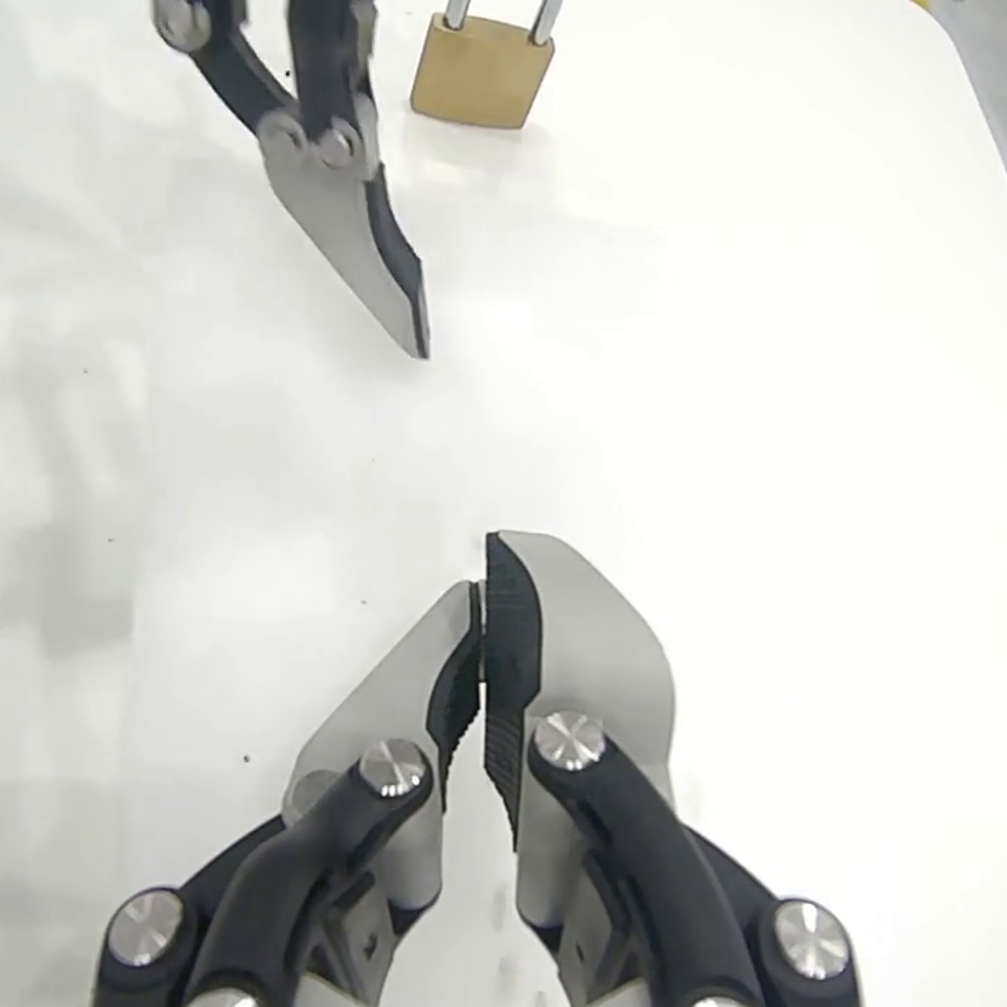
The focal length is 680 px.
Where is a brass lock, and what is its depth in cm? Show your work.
Position in the image: (489, 66)
Endpoints: (439, 12), (552, 43)
Apparent span = sqrt((552 - 439)**2 + (43 - 12)**2) = 117 px
Physical span ~ 4.1 cm
Depth = focal length * physical span / apparent span = 680 * 4.1 / 117 = 23.8 cm
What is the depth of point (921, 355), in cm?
29.9
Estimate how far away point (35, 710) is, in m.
0.16
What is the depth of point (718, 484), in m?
0.24
